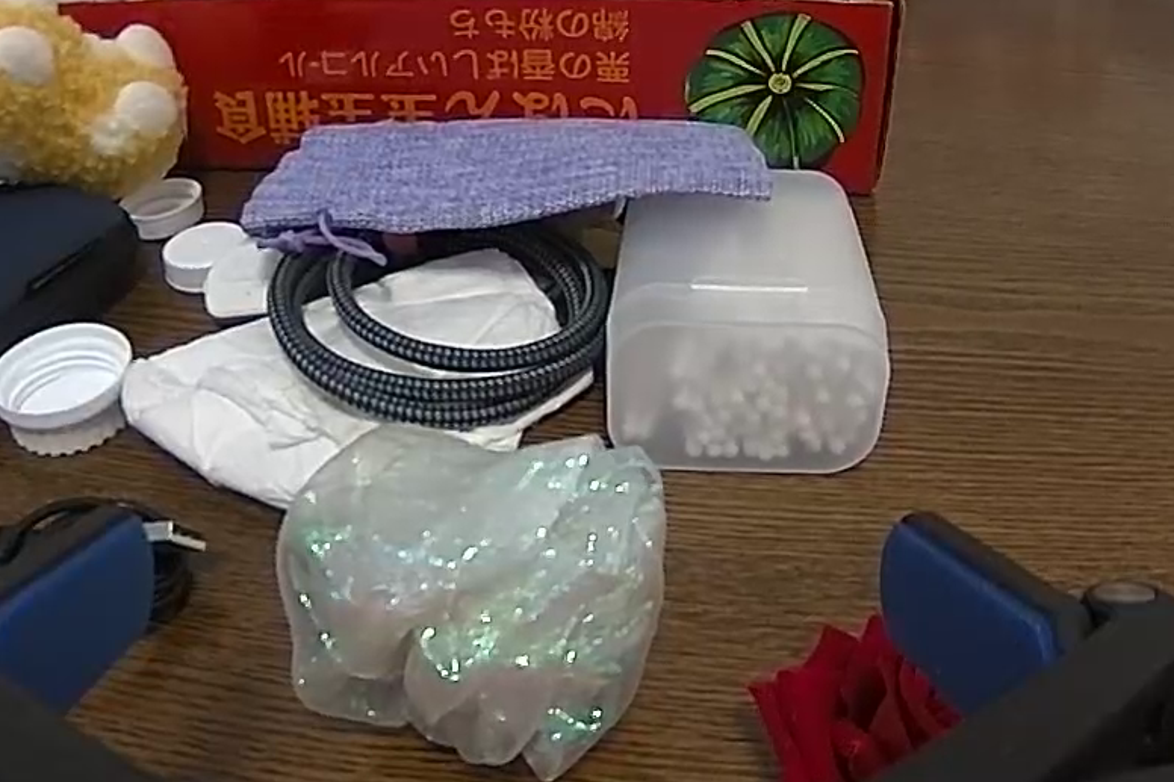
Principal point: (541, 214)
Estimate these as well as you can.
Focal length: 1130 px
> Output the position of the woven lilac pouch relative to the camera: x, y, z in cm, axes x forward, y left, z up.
(31.8, 3.6, 2.2)
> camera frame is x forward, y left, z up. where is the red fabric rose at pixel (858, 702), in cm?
(17.5, -5.7, -7.6)
